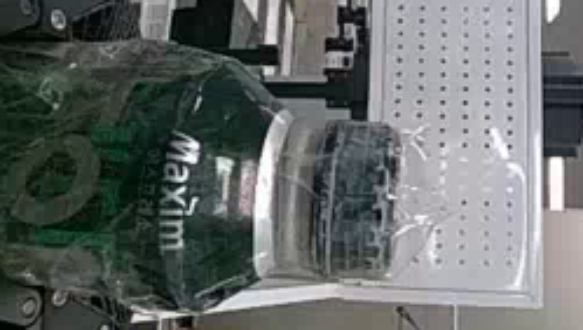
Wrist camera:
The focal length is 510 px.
Roughly how far is the green jar at (99,176) from pixel (71,155) in the actual scene? (in cm) Answer: 0.8
what is distance of pixel (71,155) to the camera
(in cm) Answer: 10.7
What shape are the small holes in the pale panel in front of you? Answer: Small and round
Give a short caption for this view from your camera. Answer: Plastic-wrapped Maxim jar lying sideways in view
Estimate the distance between the camera and the green jar at (99,176). (in cm) Answer: 10.5
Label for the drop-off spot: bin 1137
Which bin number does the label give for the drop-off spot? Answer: Bin 1137
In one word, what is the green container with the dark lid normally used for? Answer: Storage
Please report the distance between the lens and pixel (310,242). (in cm) Answer: 10.9
